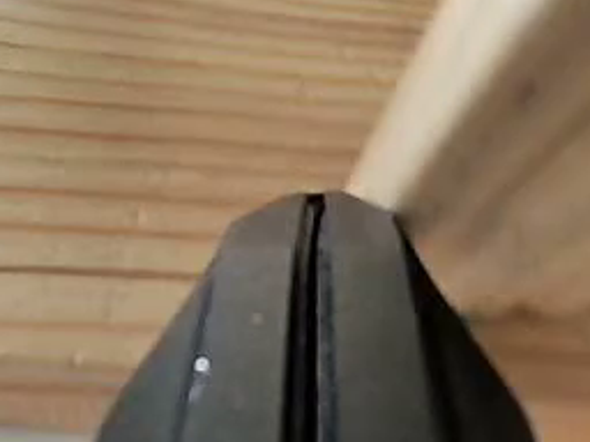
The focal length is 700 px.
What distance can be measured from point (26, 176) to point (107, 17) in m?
0.042

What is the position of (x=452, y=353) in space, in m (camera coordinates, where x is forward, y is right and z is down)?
(0.067, 0.015, 0.013)

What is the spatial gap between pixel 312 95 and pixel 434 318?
0.072 m

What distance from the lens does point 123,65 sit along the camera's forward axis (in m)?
0.133

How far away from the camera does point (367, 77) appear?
5.36 inches

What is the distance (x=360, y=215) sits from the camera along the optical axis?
0.284ft

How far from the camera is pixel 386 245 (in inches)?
3.10

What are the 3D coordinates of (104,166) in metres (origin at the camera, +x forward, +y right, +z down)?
(0.119, -0.032, -0.009)

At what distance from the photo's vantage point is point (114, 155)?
4.72 inches

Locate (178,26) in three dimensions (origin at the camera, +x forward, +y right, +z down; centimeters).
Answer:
(14.0, -2.3, -3.9)

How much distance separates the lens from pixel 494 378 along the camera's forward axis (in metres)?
0.066

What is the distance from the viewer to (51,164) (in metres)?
0.118

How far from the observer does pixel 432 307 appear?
0.070m

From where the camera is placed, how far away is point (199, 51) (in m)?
0.136

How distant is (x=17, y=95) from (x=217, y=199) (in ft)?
0.141
